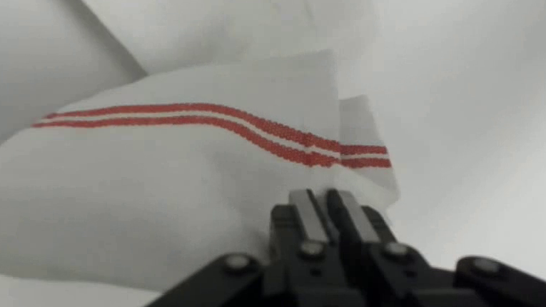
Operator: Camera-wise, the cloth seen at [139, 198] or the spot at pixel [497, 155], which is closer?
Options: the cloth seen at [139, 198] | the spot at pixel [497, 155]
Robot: the cloth seen at [139, 198]
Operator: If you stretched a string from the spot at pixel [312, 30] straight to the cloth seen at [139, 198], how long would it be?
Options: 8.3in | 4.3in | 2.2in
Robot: 8.3in
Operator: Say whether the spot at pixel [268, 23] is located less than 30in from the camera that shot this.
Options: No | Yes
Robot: Yes
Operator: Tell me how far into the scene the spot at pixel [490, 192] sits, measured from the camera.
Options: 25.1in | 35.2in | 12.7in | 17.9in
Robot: 17.9in
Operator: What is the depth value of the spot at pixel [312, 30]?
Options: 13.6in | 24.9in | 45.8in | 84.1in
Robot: 13.6in
